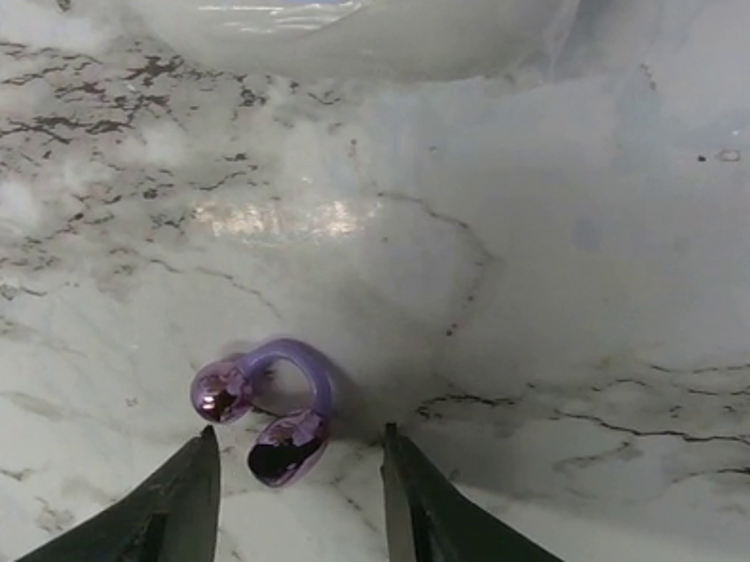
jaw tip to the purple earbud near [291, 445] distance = 0.003 meters
